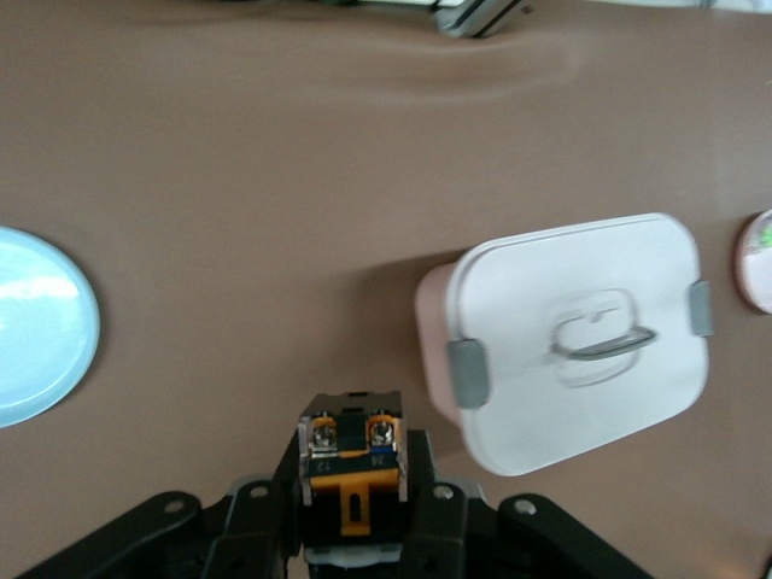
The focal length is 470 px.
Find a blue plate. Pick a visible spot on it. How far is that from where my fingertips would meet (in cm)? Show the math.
Where the fingertips would meet: at (360, 471), depth ~ 16.4 cm
Blue plate: at (50, 314), depth ~ 44.5 cm
Forward = object depth - fingertip depth = 44.5 - 16.4 = 28.1 cm
Right of the fingertips ~ -31.6 cm
Down from the fingertips ~ -4.3 cm
Total distance = sqrt(forward**2 + right**2 + down**2) = sqrt(28.1**2 + (-31.6)**2 + (-4.3)**2) = 42.5 cm
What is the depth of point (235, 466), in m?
0.515
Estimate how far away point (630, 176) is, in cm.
70.4
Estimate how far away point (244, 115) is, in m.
0.509
